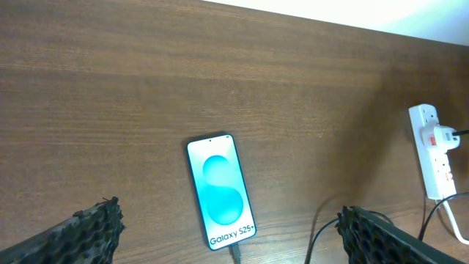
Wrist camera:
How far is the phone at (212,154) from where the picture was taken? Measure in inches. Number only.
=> 14.1
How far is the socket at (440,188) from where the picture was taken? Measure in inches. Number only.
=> 19.5
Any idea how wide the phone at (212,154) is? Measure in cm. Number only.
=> 7.4
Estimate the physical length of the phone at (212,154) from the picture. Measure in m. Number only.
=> 0.156
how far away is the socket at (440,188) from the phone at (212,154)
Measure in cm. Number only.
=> 49.5
